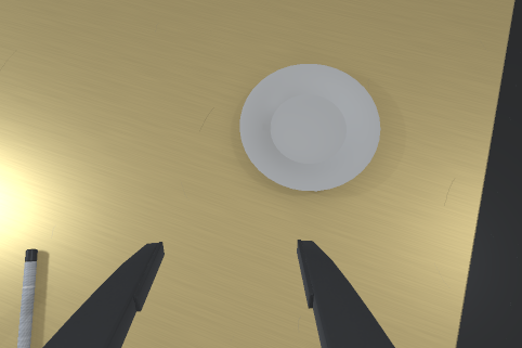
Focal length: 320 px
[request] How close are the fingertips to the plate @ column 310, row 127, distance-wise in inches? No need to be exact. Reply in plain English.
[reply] approx 10in
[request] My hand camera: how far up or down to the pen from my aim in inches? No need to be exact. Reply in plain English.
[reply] 6in down in the wrist view.
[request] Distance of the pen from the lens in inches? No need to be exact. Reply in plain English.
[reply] The depth is 12in.
